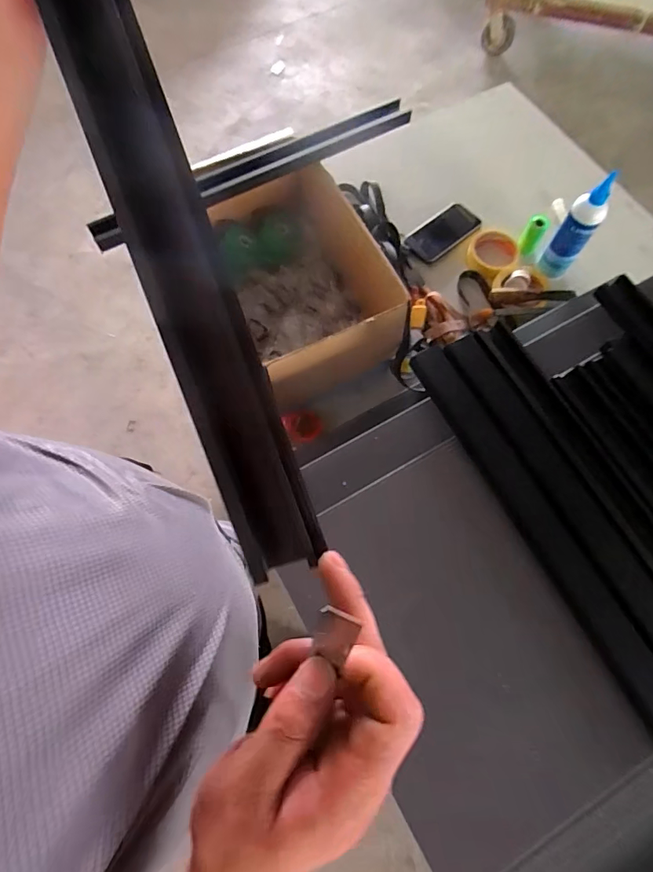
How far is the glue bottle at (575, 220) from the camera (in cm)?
77.9
